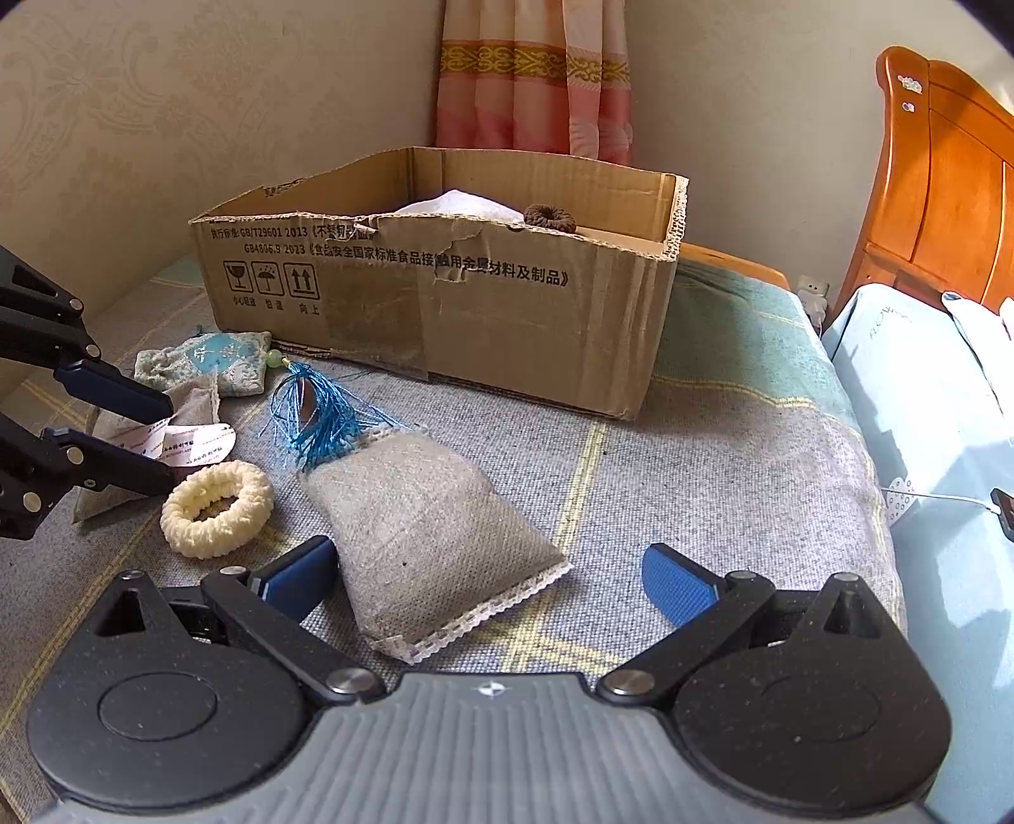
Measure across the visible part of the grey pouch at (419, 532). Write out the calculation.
Physical span ~ 5.5 cm
Endpoints: (343, 578), (494, 489)
Span in pixels = sqrt((494 - 343)**2 + (578 - 489)**2) = 175 px
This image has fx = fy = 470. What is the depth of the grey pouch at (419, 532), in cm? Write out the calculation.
Depth = focal length * physical span / span in pixels = 470 * 5.5 / 175 = 14.8 cm
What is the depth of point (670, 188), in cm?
32.0
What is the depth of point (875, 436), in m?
0.60
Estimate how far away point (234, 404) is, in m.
0.21
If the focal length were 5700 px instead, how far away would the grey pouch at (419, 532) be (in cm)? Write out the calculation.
Depth = focal length * physical span / span in pixels = 5700 * 5.5 / 175 = 179.1 cm
